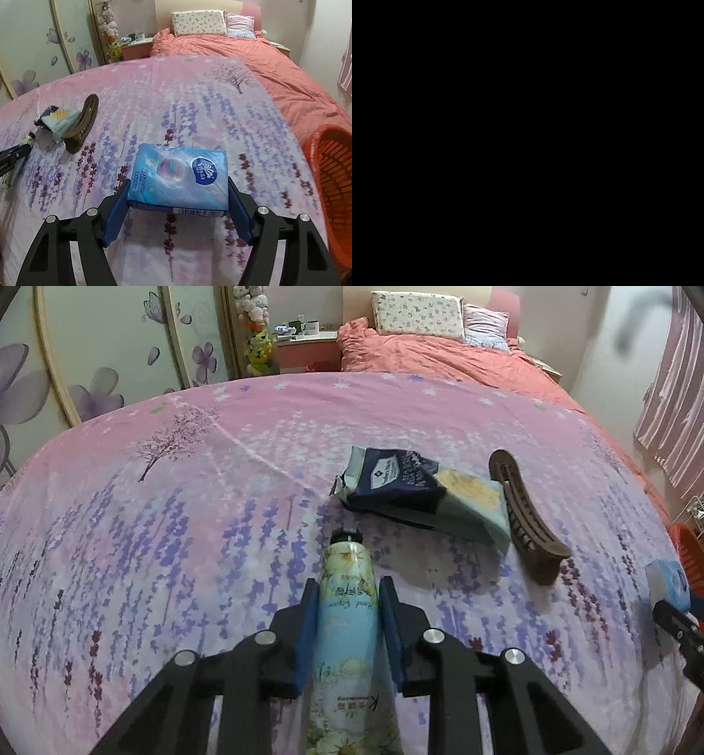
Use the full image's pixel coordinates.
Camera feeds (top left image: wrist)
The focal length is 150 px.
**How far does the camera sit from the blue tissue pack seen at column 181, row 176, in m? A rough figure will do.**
About 0.11m

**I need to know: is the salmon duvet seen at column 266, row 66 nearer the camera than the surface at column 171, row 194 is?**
No

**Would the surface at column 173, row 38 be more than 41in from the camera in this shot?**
Yes

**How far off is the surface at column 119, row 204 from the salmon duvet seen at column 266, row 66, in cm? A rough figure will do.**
About 134cm

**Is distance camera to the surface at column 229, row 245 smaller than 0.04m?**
No

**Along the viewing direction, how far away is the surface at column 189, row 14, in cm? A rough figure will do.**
About 143cm

